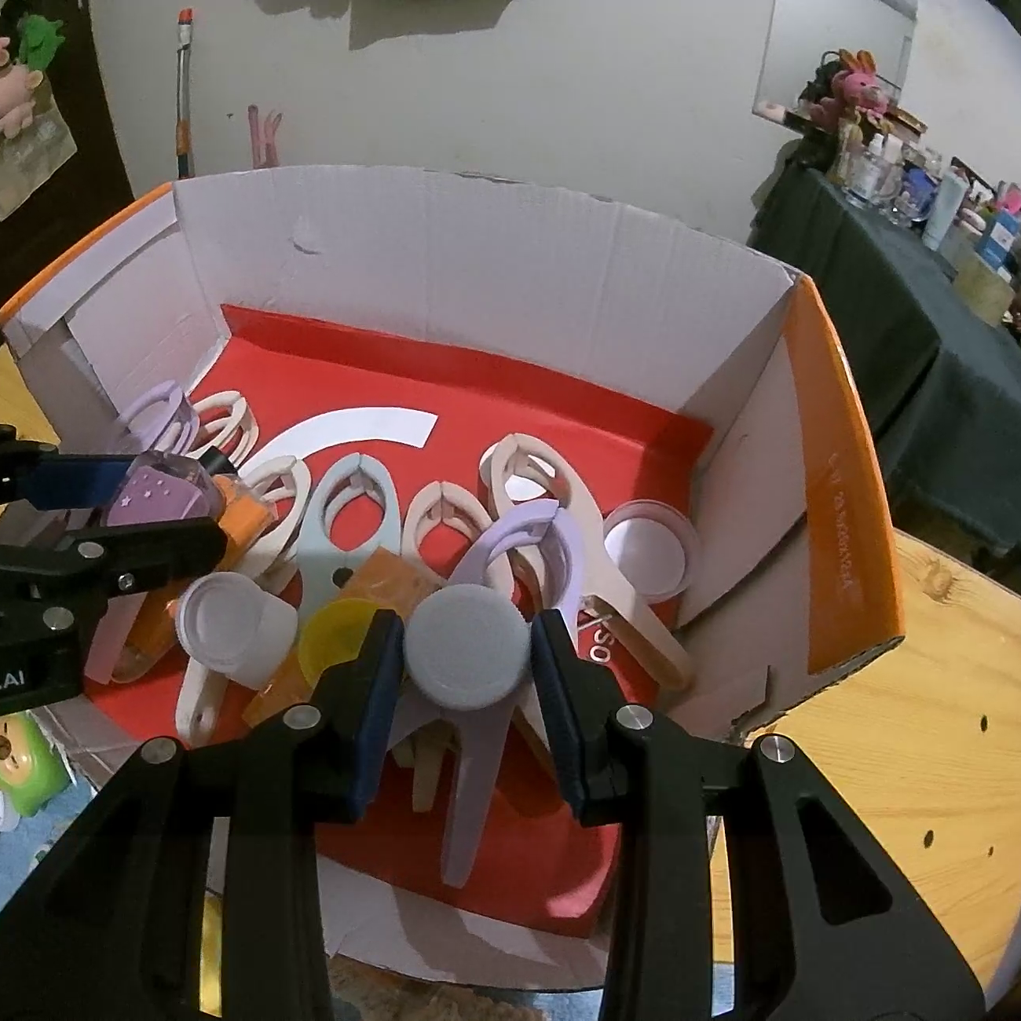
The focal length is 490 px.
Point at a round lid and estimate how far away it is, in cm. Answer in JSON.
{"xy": [465, 636], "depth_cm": 11.3}
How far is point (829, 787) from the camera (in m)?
0.052
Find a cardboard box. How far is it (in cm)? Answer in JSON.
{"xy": [613, 295], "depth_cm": 16.1}
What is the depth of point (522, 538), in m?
0.145
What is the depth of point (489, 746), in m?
0.109
